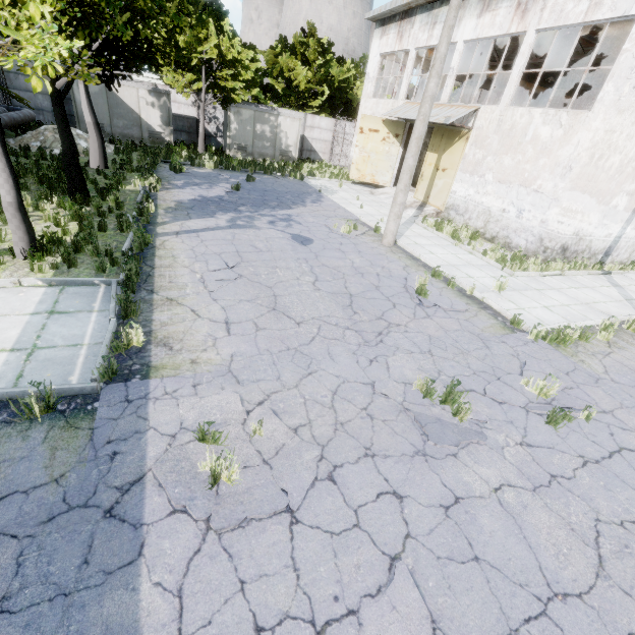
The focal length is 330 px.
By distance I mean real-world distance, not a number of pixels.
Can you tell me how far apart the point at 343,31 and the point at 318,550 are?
101143 mm

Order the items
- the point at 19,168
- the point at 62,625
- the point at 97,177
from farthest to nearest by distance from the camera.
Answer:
1. the point at 97,177
2. the point at 19,168
3. the point at 62,625

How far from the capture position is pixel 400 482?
403 cm

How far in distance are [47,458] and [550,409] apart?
286 inches

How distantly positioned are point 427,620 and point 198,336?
4850 millimetres

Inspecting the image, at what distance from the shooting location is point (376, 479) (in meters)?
4.02

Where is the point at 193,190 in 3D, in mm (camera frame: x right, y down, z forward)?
(-5425, -5570, 14295)

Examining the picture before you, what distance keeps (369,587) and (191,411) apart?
112 inches

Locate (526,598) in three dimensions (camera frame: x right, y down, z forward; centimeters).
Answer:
(205, 276, 320)

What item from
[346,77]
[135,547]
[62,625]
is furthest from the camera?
[346,77]

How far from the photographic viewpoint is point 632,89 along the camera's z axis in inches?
402

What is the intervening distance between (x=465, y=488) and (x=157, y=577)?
137 inches

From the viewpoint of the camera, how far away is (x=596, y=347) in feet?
26.1

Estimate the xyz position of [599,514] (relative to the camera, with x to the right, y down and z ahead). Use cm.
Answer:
(357, 249, 410)

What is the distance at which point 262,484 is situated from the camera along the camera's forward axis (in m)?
3.73

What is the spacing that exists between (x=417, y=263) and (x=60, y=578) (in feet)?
35.4

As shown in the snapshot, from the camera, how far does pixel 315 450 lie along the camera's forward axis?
4.20 m

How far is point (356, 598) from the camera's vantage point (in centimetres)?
299

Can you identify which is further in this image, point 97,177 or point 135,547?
point 97,177

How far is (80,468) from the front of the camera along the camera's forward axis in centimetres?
357

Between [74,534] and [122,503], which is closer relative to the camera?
[74,534]

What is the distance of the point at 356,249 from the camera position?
11.2 metres

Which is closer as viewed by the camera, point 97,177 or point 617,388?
point 617,388
